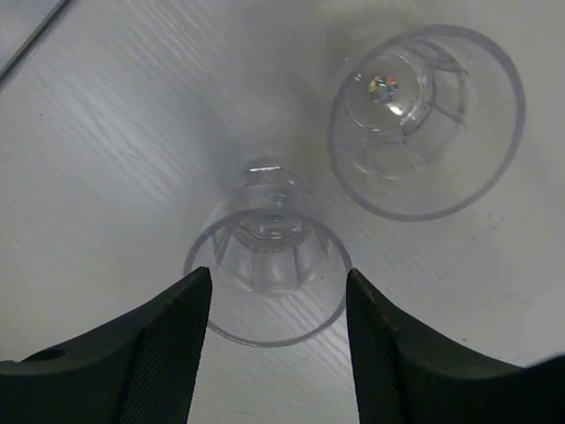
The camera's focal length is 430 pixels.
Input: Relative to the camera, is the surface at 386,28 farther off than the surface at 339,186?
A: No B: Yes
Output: A
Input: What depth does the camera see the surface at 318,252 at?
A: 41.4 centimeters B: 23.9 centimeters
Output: B
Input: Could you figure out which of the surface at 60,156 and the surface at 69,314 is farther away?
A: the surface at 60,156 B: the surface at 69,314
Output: B
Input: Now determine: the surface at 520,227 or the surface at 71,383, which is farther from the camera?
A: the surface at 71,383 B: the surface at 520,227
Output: B
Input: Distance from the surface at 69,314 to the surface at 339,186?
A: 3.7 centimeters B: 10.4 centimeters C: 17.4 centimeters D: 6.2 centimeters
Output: C
